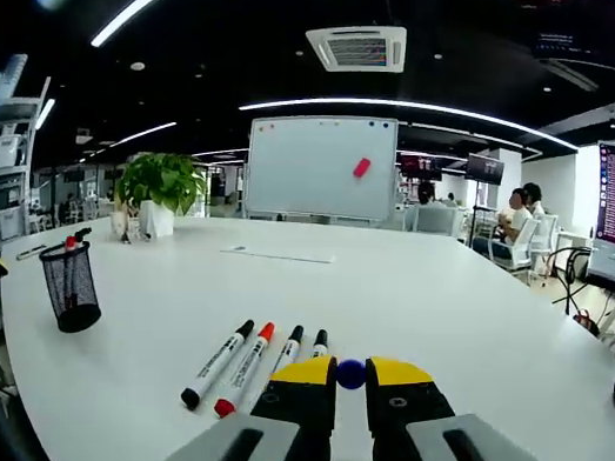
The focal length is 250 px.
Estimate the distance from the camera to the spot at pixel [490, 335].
222 millimeters

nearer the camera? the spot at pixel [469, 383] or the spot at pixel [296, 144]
the spot at pixel [469, 383]

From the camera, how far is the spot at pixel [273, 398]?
69 millimeters

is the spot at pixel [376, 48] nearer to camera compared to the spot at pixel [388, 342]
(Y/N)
N

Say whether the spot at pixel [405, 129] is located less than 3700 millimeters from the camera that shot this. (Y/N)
N

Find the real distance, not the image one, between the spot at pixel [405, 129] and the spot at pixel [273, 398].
6093 millimeters

